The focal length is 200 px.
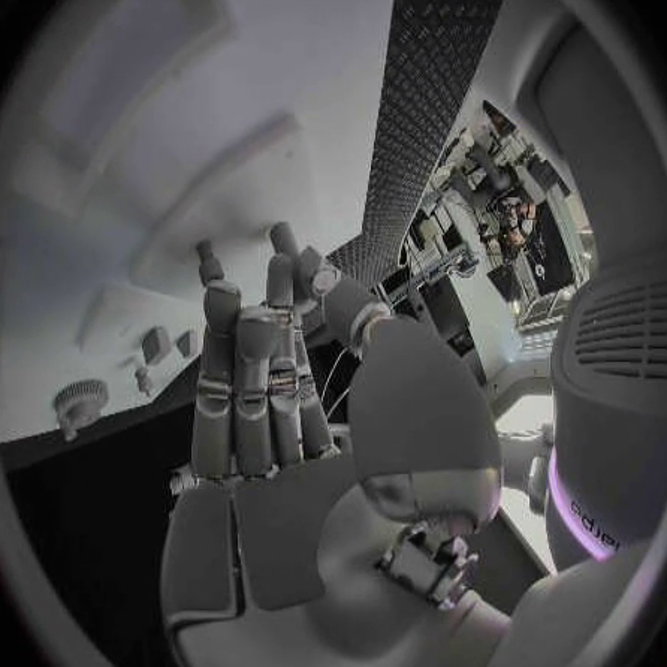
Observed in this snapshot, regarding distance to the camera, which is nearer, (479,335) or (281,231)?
(281,231)

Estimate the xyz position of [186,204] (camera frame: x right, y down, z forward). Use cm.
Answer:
(-7.0, -4.9, 7.3)

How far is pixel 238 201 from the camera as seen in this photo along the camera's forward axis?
0.09m

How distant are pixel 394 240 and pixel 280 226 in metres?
0.27

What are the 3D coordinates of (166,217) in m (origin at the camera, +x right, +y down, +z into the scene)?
(-0.080, -0.045, 0.071)

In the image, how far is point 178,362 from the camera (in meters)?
0.21

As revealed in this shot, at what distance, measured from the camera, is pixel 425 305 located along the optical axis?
118.3 centimetres

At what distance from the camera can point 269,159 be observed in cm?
8.3

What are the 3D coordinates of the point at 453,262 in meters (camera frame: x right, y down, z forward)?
(0.822, -0.394, 1.198)

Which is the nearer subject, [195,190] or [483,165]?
[195,190]

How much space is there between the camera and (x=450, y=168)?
1.82 m

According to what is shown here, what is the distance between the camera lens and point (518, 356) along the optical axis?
2.58 metres

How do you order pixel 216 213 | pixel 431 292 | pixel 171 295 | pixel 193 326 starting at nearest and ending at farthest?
pixel 216 213 → pixel 171 295 → pixel 193 326 → pixel 431 292

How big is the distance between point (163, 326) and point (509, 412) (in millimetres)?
3243

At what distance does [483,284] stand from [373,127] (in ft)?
11.43

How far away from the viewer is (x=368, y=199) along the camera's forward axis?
183mm

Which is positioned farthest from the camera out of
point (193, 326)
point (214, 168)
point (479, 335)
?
point (479, 335)

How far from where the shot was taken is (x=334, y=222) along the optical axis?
0.18m

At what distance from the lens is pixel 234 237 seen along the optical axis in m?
0.11

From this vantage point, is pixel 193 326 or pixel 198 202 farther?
pixel 193 326

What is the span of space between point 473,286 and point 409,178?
10.908 feet

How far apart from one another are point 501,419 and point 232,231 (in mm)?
3202

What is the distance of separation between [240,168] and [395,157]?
130 millimetres
